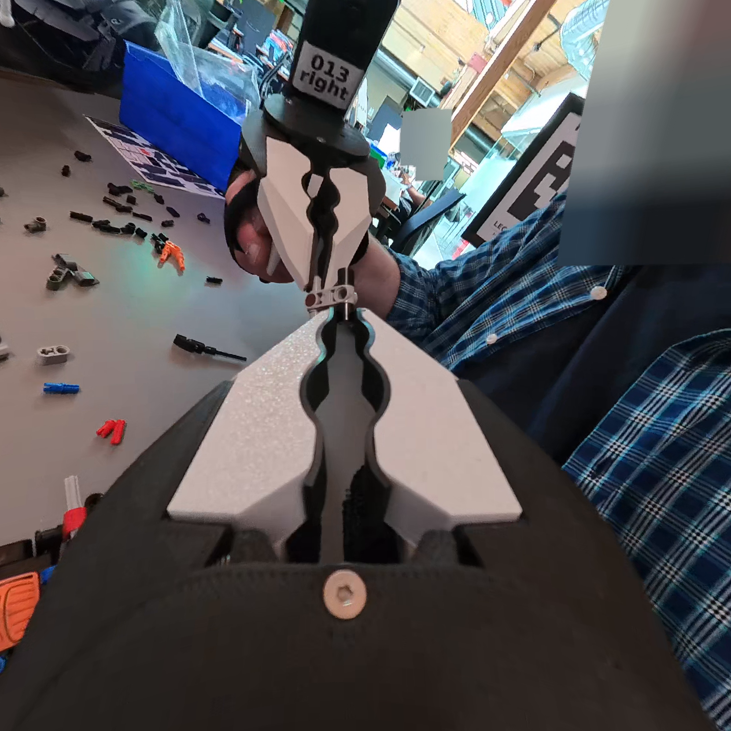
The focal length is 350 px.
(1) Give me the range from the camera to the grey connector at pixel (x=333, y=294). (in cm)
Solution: 14.6 centimetres
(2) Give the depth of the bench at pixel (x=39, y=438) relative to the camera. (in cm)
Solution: 17.3 centimetres
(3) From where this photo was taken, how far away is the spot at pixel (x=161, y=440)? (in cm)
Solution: 7.6 centimetres
